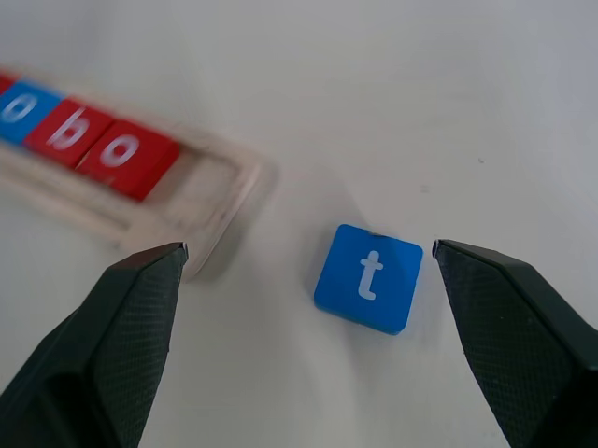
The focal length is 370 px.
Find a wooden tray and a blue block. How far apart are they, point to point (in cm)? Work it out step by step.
Wooden tray: pixel (190, 209), depth ≈ 15.5 cm
Blue block: pixel (368, 277), depth ≈ 13.1 cm
Gap across the image ≈ 7.4 cm
Depth gap = 15.5 - 13.1 = 2.4 cm
Distance = sqrt(gap across the image^2 + depth gap^2) = sqrt(7.4^2 + 2.4^2) = 7.8 cm
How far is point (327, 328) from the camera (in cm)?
13.3
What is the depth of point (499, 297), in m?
0.074
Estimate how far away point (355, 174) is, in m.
0.161
